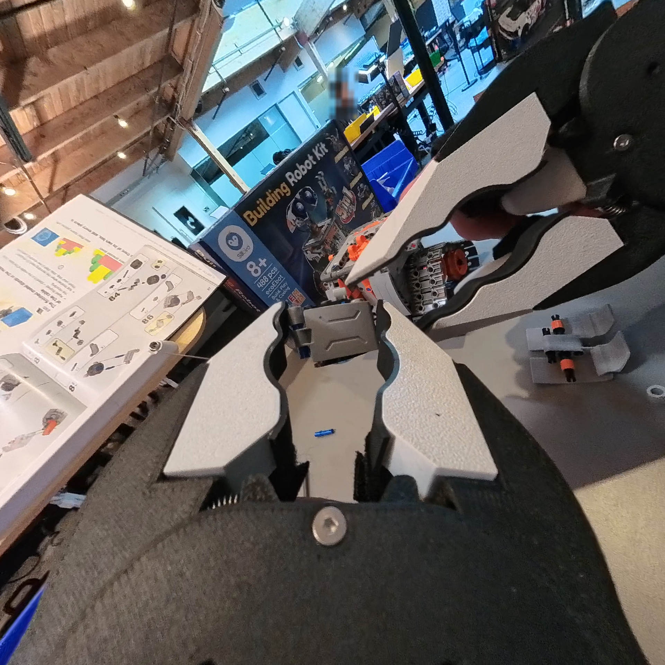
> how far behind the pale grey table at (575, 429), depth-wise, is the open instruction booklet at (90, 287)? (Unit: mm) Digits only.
170
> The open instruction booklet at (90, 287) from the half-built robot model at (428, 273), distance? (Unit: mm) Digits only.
405
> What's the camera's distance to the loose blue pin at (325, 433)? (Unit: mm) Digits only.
307
